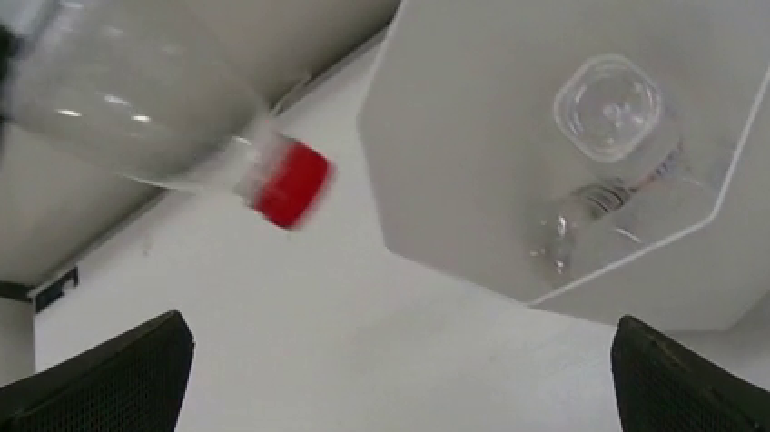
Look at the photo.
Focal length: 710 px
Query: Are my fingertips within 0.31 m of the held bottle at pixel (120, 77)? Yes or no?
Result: yes
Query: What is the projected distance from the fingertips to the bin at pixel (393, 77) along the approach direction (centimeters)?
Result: ~25.6 cm
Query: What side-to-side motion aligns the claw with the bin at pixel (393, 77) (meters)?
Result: 0.016 m to the left
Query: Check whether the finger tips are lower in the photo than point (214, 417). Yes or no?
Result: no
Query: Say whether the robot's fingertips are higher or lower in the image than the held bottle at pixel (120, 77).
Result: lower
